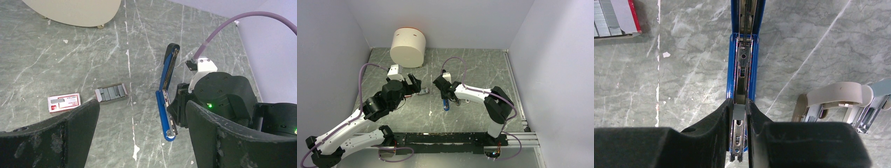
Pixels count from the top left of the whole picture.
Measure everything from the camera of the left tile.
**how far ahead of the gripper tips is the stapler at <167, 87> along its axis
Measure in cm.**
Roughly 20.3 cm ahead of the tips.

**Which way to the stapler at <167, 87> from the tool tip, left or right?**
Easy: right.

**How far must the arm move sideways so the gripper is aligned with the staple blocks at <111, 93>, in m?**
Roughly 0.096 m left for the staple blocks at <111, 93>.

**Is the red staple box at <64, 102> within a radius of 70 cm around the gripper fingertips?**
yes

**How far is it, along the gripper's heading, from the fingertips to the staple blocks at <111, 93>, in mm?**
Roughly 163 mm ahead of the tips.

